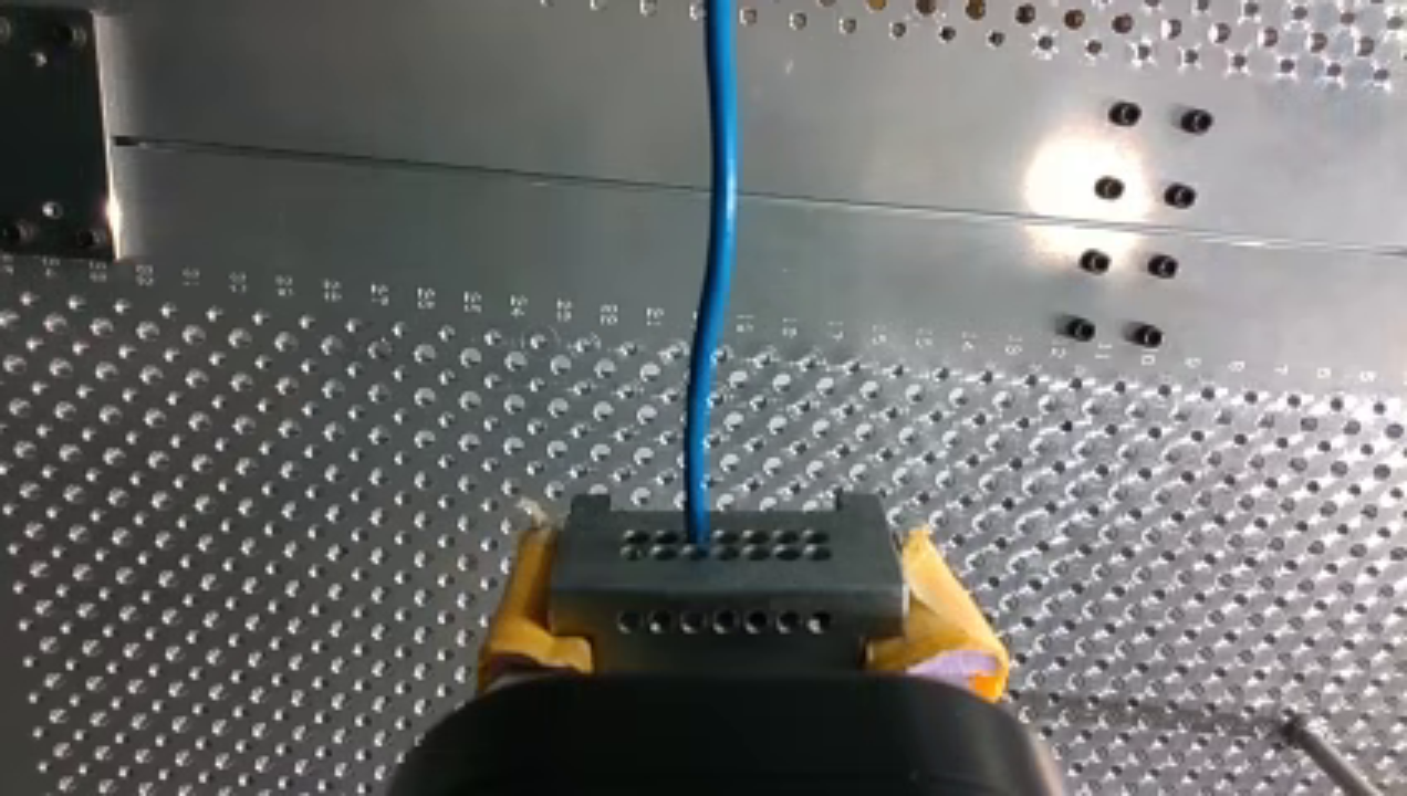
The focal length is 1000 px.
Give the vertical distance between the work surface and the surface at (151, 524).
0 mm
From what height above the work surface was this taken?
433 mm
